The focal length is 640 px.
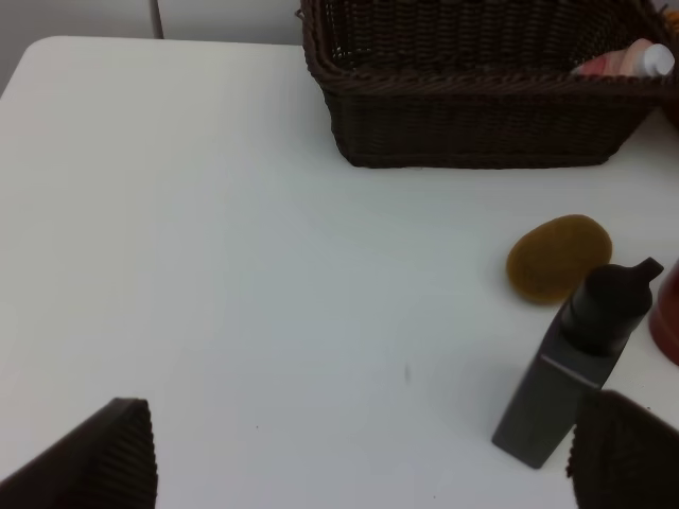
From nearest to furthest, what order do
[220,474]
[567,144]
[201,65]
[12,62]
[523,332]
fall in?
[220,474] < [523,332] < [567,144] < [201,65] < [12,62]

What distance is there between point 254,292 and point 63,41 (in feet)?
1.383

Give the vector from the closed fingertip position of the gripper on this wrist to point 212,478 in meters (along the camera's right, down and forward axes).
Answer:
(-0.087, 0.109, 0.285)

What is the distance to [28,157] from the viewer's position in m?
0.599

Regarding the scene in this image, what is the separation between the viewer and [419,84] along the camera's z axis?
0.505 metres

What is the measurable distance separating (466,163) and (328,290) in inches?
7.74

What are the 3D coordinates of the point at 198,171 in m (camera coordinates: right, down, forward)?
(-0.136, -0.081, 0.599)

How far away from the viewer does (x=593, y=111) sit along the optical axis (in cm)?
54.6

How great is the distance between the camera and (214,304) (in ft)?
1.639

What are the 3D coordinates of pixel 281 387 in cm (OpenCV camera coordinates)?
(-4.5, 9.1, 45.4)

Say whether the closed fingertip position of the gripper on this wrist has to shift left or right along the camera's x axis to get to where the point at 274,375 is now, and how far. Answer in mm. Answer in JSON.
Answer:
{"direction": "left", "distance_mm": 54}

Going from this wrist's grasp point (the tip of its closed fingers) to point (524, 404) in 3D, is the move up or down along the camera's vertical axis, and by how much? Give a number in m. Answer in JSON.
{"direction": "down", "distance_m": 0.052}

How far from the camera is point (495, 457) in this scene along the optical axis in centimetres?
42.8

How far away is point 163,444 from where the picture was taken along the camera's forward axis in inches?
16.60

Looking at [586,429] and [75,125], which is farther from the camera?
[75,125]

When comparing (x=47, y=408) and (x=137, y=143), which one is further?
(x=137, y=143)

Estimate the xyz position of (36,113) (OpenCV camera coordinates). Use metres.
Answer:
(-0.304, -0.143, 0.640)

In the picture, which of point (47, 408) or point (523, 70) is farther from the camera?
point (523, 70)

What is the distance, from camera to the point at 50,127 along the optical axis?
0.628 m

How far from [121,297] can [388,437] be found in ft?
0.759

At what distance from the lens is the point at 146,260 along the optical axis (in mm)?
526

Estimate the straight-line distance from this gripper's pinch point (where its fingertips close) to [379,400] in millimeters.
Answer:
335

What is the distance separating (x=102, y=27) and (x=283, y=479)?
0.619 m

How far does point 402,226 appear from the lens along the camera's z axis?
0.564 metres

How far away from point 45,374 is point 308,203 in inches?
9.94

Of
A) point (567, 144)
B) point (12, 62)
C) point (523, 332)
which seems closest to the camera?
point (523, 332)

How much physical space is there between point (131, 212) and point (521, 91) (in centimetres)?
34.0
